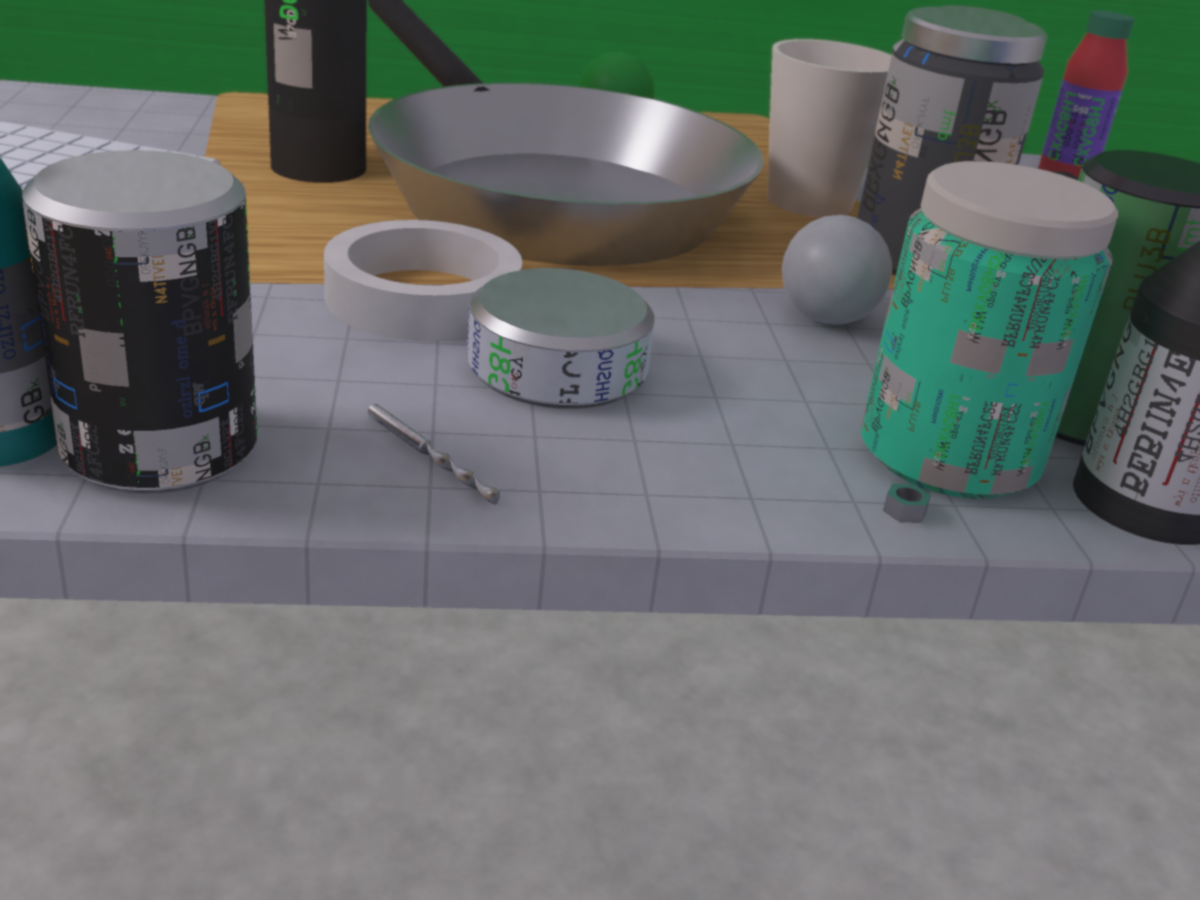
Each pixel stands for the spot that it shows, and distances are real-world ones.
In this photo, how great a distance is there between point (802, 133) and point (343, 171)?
28.9 centimetres

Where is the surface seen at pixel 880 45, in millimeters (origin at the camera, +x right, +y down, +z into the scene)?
(870, -1255, 3854)

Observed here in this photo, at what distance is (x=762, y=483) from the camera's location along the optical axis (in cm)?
51.4

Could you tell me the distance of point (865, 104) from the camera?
0.767 m

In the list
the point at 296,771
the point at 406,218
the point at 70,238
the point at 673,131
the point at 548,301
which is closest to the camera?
the point at 70,238

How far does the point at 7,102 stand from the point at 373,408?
502 millimetres

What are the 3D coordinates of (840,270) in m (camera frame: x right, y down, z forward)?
(0.121, -0.090, 0.625)

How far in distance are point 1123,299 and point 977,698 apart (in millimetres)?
1353

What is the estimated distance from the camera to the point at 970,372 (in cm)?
48.6

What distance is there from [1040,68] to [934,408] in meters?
0.287

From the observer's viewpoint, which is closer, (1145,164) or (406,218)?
(1145,164)

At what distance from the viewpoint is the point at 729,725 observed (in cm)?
167.9

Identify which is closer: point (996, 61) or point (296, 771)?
point (996, 61)

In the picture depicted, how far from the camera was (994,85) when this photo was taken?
0.664 metres

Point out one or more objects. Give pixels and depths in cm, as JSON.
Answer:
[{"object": "pan", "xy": [557, 161], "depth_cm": 84.4}]

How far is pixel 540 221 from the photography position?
0.668 metres

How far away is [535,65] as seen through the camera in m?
3.819

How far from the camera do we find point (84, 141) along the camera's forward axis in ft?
2.447
